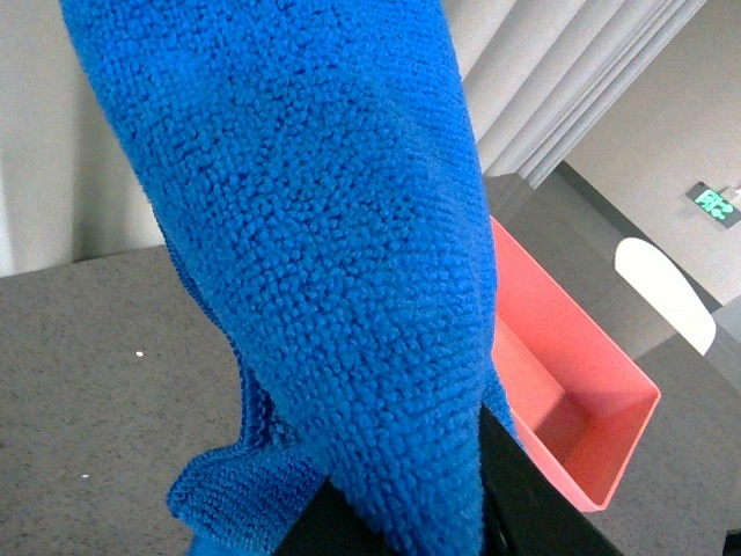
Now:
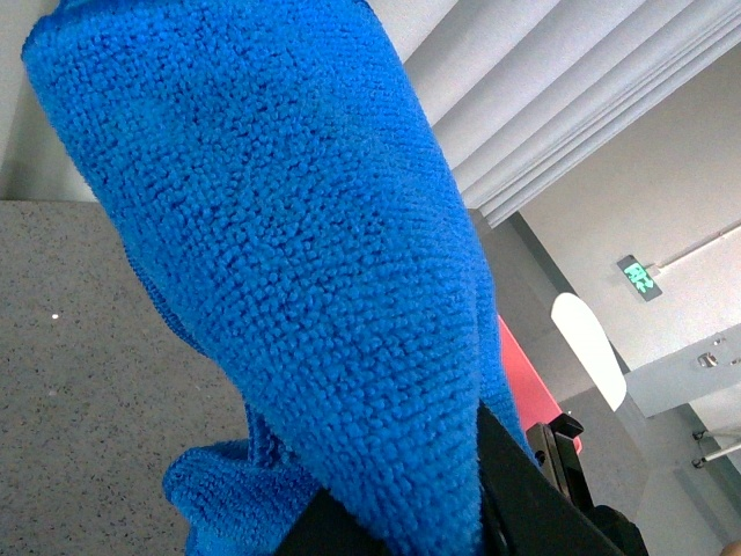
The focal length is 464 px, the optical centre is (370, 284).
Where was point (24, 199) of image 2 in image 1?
[96, 257]
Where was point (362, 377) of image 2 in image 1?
moved
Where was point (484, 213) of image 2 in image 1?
[524, 175]
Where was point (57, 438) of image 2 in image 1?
[162, 459]
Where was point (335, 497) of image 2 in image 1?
on the gripper
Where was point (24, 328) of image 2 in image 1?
[118, 369]
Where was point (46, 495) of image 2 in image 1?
[163, 508]
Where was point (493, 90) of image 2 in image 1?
[506, 53]
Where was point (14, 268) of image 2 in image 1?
[100, 319]
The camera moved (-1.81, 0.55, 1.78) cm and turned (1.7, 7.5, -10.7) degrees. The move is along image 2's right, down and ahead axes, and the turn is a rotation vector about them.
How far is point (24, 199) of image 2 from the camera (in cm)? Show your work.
Same point in image 1: (96, 257)
Lens distortion: small
With the camera's turn undone = (96, 257) rotated by (-1.7, -7.5, 10.7) degrees = (18, 208)
Disparity in y = 208 − 199 = 9 px, too small to triangulate
Depth by eye ≈ 42.6 cm
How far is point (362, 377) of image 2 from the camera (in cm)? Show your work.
Same point in image 1: it moved, so can't triangulate
Depth by eye ≈ 6.5 cm
